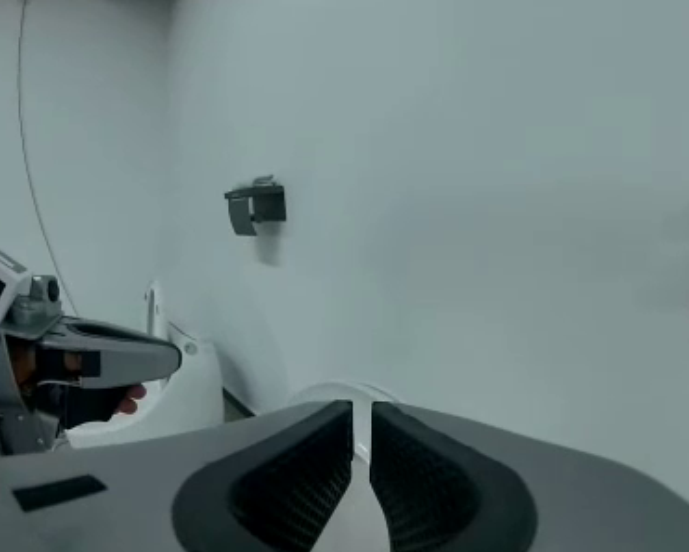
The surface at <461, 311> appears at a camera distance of 0.500 m.
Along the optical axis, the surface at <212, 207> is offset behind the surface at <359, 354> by 0.370 m.
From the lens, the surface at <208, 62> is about 0.932 m away.
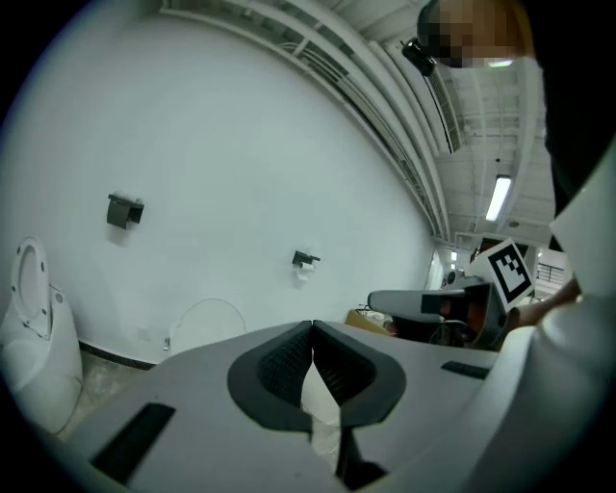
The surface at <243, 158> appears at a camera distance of 0.728 m.
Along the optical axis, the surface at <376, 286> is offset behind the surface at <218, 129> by 1.155 m.
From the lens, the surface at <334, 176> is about 1.117 m away.
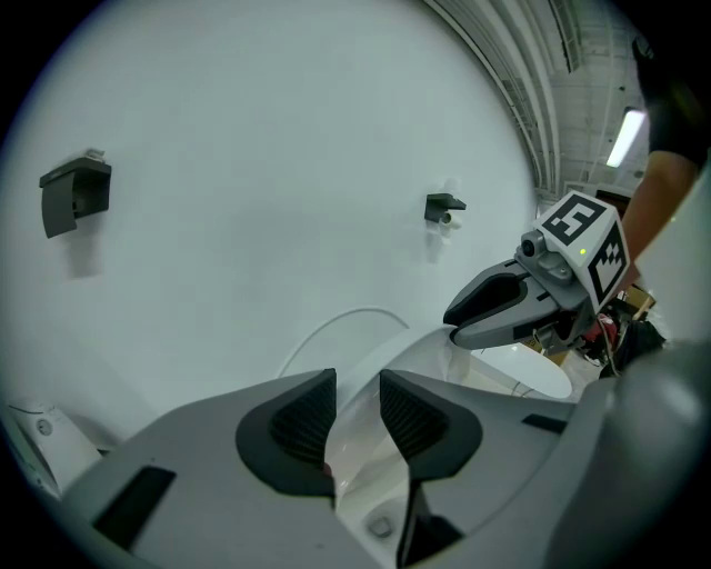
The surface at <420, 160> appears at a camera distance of 0.517 m.
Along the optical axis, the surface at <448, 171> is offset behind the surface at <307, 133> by 0.296 m.
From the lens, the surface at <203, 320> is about 0.323 m away.
